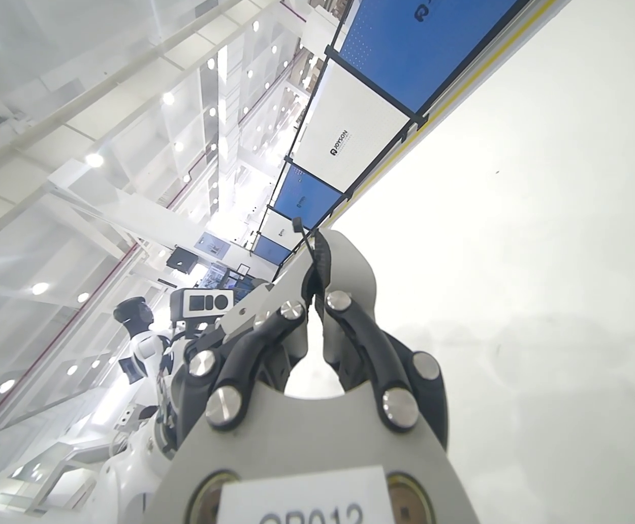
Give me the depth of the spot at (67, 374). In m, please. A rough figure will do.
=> 5.7
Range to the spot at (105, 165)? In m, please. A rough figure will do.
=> 4.6
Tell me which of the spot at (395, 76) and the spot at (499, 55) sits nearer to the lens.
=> spot at (499, 55)
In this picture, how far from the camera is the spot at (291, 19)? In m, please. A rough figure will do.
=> 6.2
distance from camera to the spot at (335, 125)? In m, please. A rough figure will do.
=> 2.3
